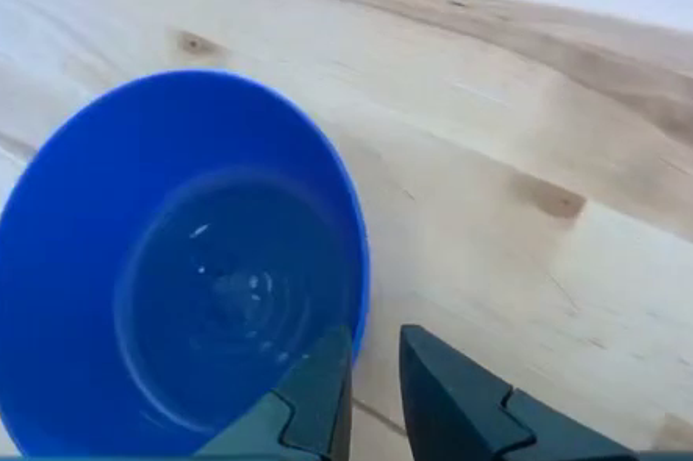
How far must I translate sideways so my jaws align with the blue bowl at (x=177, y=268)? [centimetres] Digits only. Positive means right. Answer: -6.4
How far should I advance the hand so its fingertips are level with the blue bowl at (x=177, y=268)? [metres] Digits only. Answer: 0.062
